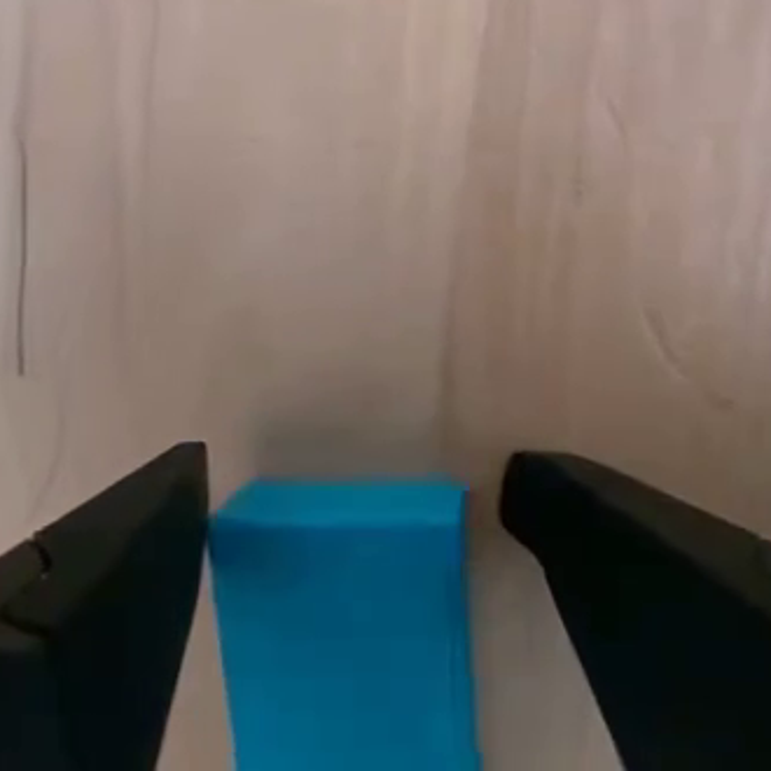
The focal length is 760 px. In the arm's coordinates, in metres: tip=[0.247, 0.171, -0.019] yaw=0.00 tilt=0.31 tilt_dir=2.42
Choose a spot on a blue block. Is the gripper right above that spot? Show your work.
Blue block: pixel (344, 617)
Going straight down, the gripper lands at: (385, 473)
Error right in the image: about -0.001 m
Error up in the image: about -0.011 m
Image right, in the arm's axes = (cos(yaw), sin(yaw)) = (cos(0.00), sin(0.00)) = (1.000, 0.000)
Image up, in the arm's axes = (-sin(yaw), cos(yaw)) = (0.000, 1.000)
Move = error right * image right + error up * image up = -0.001 * (1.000, 0.000) + (-0.011) * (0.000, 1.000) = (-0.001, -0.011) m
Target = tip + move = (0.247, 0.171) + (-0.001, -0.011) = (0.246, 0.160) m
Length of the move = sqrt((-0.001)^2 + (-0.011)^2) = 0.011 m
Lined up (within 0.02 m)? 0.011 < 0.02, so yes
